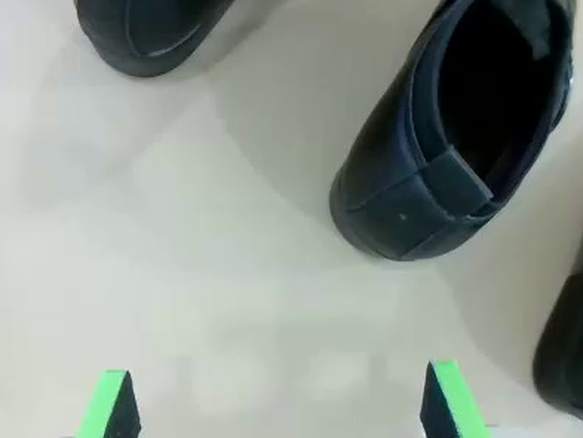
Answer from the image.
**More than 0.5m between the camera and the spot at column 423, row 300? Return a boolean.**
false

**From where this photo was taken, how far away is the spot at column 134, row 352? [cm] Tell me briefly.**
The depth of the spot at column 134, row 352 is 24.5cm.

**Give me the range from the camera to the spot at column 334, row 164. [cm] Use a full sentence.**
From the lens, the spot at column 334, row 164 is about 27.8cm away.

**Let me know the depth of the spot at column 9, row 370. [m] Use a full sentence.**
The spot at column 9, row 370 lies at roughly 0.231m from the camera.

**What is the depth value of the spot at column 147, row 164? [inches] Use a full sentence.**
The distance between the lens and the spot at column 147, row 164 is 10.3in.

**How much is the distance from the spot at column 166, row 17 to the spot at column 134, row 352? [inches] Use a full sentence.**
The Euclidean distance from the spot at column 166, row 17 to the spot at column 134, row 352 measures 6.1in.

